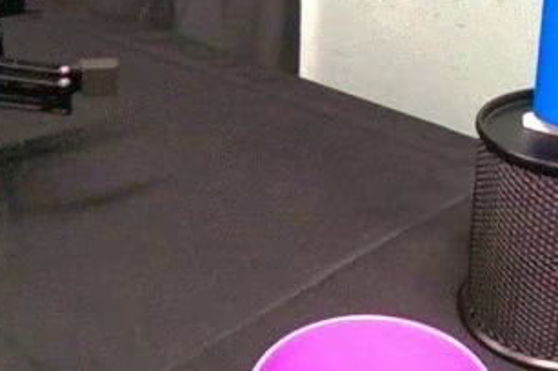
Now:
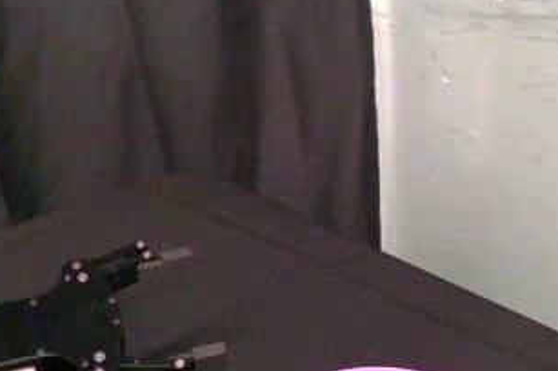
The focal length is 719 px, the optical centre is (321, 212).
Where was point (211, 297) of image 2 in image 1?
[112, 101]
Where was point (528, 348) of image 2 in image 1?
[440, 146]
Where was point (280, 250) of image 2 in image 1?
[190, 71]
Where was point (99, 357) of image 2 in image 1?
out of view
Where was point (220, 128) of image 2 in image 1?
out of view
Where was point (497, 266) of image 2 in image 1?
hidden
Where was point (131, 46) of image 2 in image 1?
out of view
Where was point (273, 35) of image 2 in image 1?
out of view
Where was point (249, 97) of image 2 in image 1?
out of view
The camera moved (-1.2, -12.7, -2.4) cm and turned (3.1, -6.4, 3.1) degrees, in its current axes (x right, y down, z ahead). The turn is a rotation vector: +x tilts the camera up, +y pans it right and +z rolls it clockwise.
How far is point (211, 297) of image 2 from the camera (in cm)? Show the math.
In image 1: (112, 101)
Lens distortion: small
Without the rotation = (112, 101) rotated by (-3.1, 6.4, -3.1) degrees = (193, 152)
Shift in y = 152 - 297 = -145 px
Pixels from centre = 152 - 212 = -60 px
Depth = (focal length × move down - pixels from centre × move ahead) / shift = (719 × (-12.7) - (-60) × (-2.4)) / (-145) = (-9131.3 - 144) / (-145) = -9275.3 / (-145) = 64.0 cm
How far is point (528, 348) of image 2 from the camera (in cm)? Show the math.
In image 1: (440, 146)
Lens distortion: small
Without the rotation = (440, 146) rotated by (-3.1, 6.4, -3.1) degrees = (521, 175)
Shift in y = 175 - 348 = -173 px
Pixels from centre = 175 - 212 = -37 px
Depth = (focal length × move down - pixels from centre × move ahead) / shift = (719 × (-12.7) - (-37) × (-2.4)) / (-173) = (-9131.3 - 88.8) / (-173) = -9220.1 / (-173) = 53.3 cm
